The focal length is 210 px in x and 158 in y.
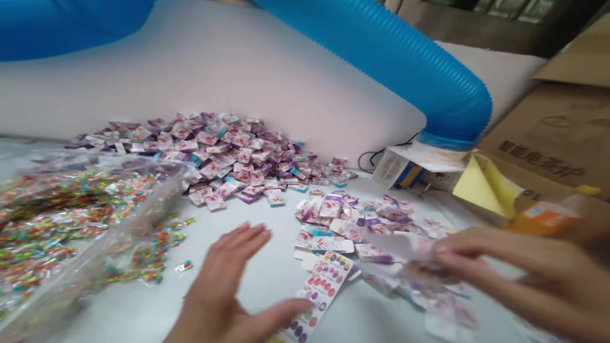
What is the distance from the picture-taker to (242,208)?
1.805 ft

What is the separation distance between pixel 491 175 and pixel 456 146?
0.176 metres

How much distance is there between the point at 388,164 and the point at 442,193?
0.820 ft

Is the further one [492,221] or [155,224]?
[492,221]

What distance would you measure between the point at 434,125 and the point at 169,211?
0.749 m

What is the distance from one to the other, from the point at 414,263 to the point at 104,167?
71.3 centimetres

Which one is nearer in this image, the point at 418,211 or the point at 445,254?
the point at 445,254

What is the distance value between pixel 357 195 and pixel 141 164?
2.112 ft

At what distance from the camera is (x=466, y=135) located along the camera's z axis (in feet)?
1.944

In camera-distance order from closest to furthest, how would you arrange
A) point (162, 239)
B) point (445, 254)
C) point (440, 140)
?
1. point (445, 254)
2. point (162, 239)
3. point (440, 140)

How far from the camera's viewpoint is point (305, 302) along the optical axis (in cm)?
17.2

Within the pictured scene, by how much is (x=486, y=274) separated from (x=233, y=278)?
0.626 ft

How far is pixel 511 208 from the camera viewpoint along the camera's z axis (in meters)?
0.615

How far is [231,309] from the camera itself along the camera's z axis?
15.2 cm

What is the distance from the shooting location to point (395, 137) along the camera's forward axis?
81.6 cm

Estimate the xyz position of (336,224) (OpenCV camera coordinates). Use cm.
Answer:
(7.1, 16.0, 47.3)

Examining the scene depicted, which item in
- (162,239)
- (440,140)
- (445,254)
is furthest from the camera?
(440,140)

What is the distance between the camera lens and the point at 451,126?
22.79 inches

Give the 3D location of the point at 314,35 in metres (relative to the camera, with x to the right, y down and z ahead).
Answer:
(0.021, -0.412, 0.496)

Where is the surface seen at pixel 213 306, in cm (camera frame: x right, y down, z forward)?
(-7.0, 13.6, 14.9)

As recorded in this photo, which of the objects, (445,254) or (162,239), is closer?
(445,254)

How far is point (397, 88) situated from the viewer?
55.7cm

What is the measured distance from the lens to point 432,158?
0.637m
